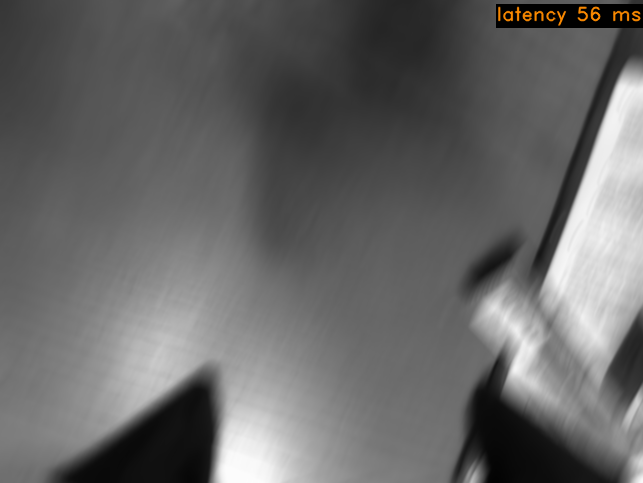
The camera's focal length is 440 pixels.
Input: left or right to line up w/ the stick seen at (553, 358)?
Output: right
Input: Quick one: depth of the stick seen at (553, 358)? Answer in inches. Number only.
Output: 7.8
